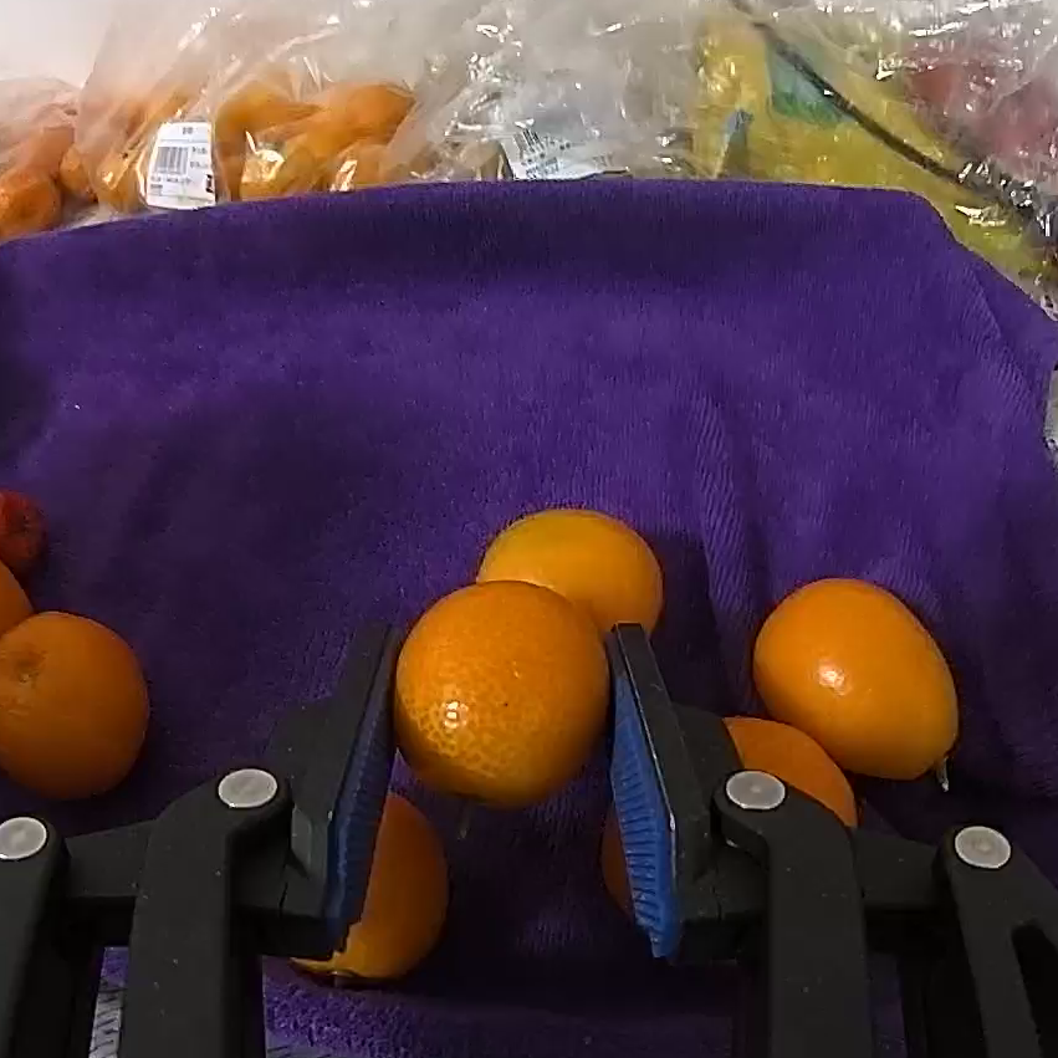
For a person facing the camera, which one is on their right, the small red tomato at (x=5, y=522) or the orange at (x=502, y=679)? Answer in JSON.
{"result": "the small red tomato"}
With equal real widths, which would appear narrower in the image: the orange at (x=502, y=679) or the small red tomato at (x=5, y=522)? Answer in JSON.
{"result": "the small red tomato"}
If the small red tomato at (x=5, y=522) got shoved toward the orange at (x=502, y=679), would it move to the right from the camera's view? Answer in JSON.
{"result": "yes"}
